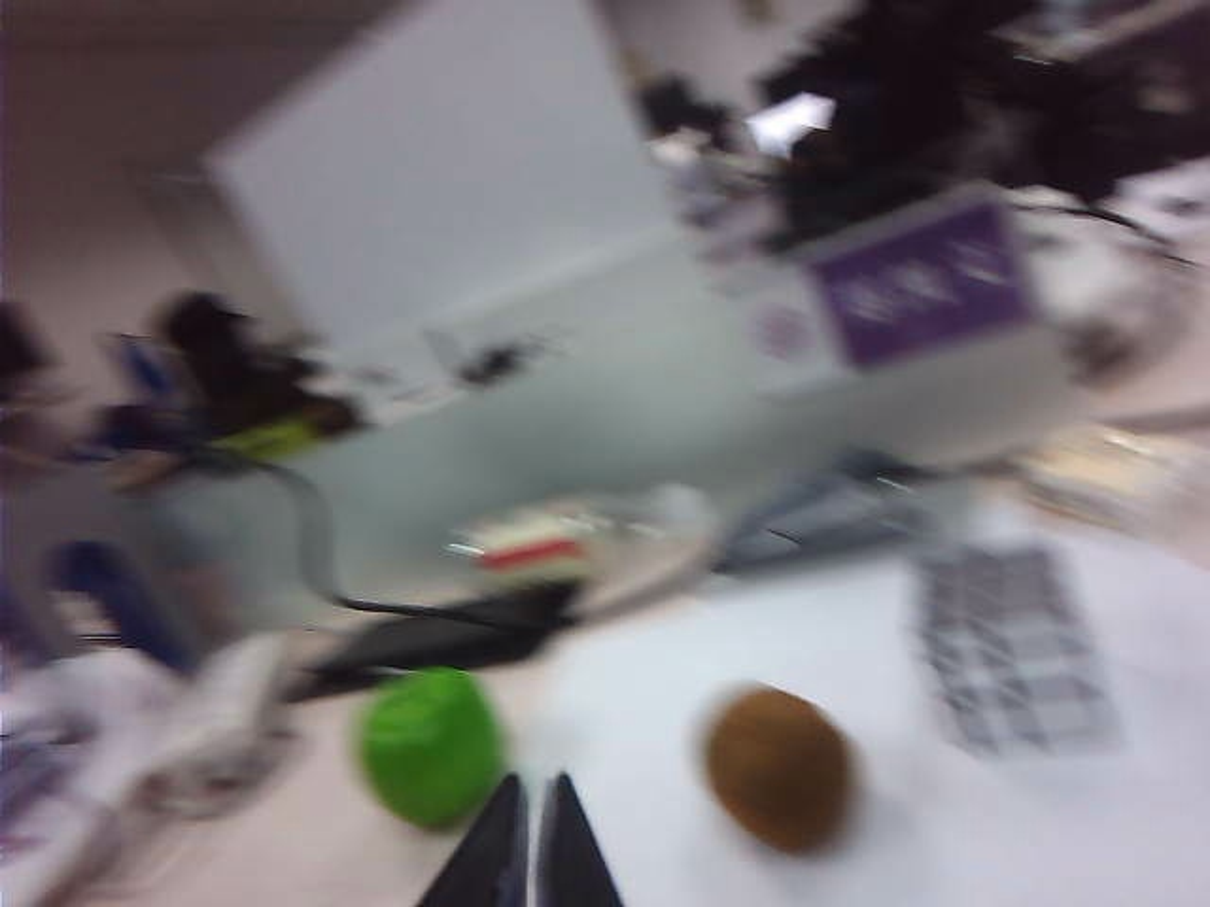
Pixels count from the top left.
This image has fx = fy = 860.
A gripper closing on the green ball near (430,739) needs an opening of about 71 millimetres.
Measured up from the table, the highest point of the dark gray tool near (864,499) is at 54 millimetres.
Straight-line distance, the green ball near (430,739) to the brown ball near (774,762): 192 millimetres.
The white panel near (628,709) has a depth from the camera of 494 millimetres.
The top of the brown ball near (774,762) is 55 millimetres above the table.
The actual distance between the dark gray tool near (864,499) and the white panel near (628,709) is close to 191 millimetres.
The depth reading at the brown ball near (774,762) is 337 millimetres.
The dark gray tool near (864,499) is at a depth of 529 millimetres.
